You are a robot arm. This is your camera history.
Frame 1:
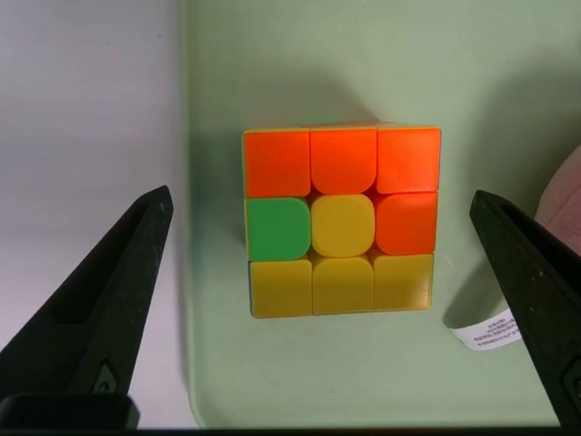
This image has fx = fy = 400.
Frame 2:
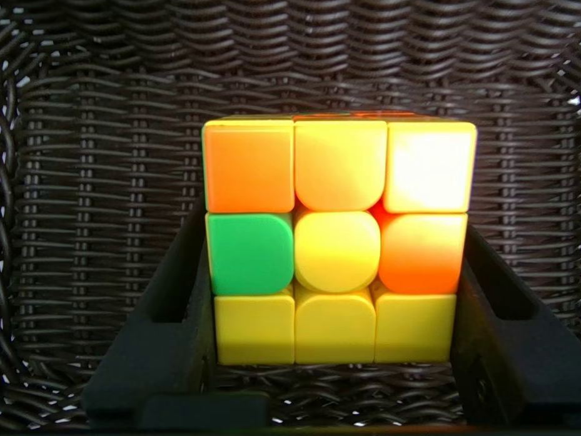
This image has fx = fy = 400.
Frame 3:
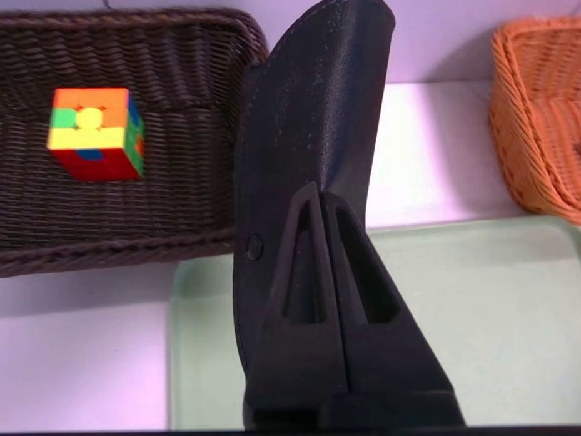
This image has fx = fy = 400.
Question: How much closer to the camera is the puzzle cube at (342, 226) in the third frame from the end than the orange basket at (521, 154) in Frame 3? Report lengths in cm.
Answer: 22.9 cm

